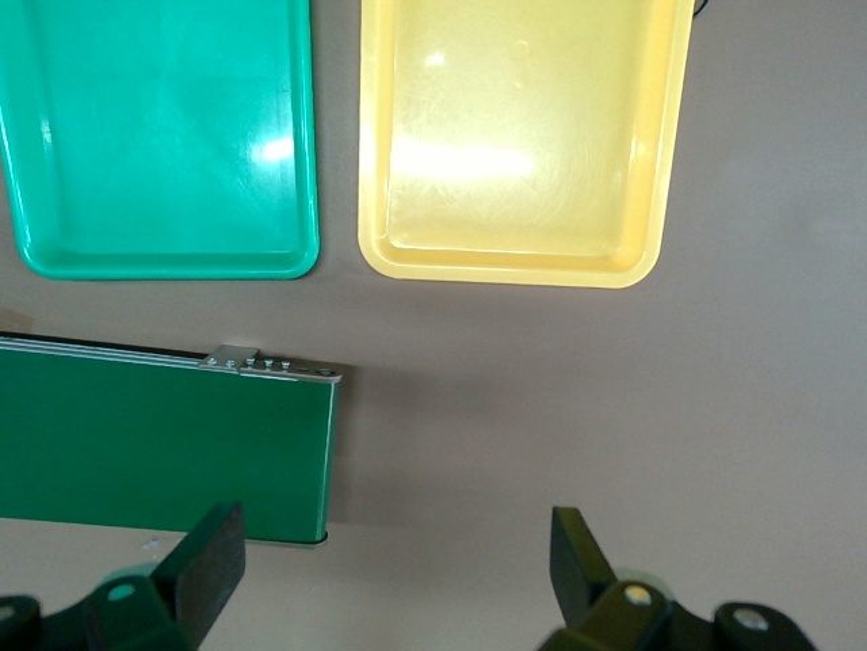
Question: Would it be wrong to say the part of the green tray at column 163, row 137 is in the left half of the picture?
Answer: No.

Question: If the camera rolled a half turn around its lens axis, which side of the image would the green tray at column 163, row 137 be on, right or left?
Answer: Right.

